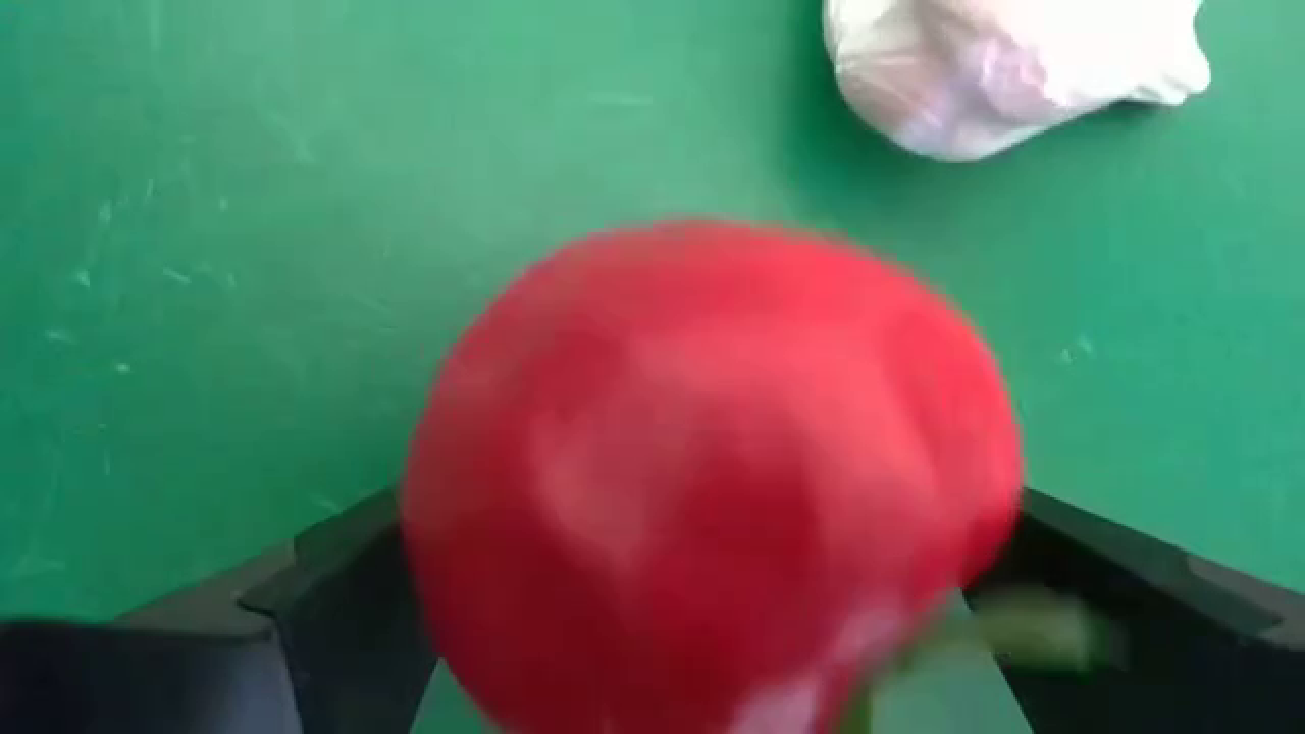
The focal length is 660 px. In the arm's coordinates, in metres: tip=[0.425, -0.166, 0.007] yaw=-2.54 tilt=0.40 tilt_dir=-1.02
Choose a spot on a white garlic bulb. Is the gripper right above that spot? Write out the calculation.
White garlic bulb: at (1012, 74)
Going straight down, the gripper lands at: (718, 483)
Gap right in the image: about 0.034 m
Gap up in the image: about 0.054 m
Image right, in the arm's axes = (cos(yaw), sin(yaw)) = (cos(-2.54), sin(-2.54)) = (-0.824, -0.566)
Image up, in the arm's axes = (-sin(yaw), cos(yaw)) = (0.566, -0.824)
Move = gap right * image right + gap up * image up = 0.034 * (-0.824, -0.566) + 0.054 * (0.566, -0.824) = (0.003, -0.064) m
Target = tip + move = (0.425, -0.166) + (0.003, -0.064) = (0.428, -0.230) m
Distance to move = sqrt(0.003^2 + (-0.064)^2) = 0.064 m
Lined up (within 0.02 m)? 0.064 >= 0.02, so no
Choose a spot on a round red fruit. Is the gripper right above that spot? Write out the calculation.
Round red fruit: at (712, 449)
Going straight down, the gripper lands at: (718, 483)
Gap right in the image: about -0.005 m
Gap up in the image: about 0.010 m
Image right, in the arm's axes = (cos(yaw), sin(yaw)) = (cos(-2.54), sin(-2.54)) = (-0.824, -0.566)
Image up, in the arm's axes = (-sin(yaw), cos(yaw)) = (0.566, -0.824)
Move = gap right * image right + gap up * image up = -0.005 * (-0.824, -0.566) + 0.010 * (0.566, -0.824) = (0.010, -0.005) m
Target = tip + move = (0.425, -0.166) + (0.010, -0.005) = (0.435, -0.171) m
Distance to move = sqrt(0.010^2 + (-0.005)^2) = 0.011 m
Lined up (within 0.02 m)? 0.011 < 0.02, so yes
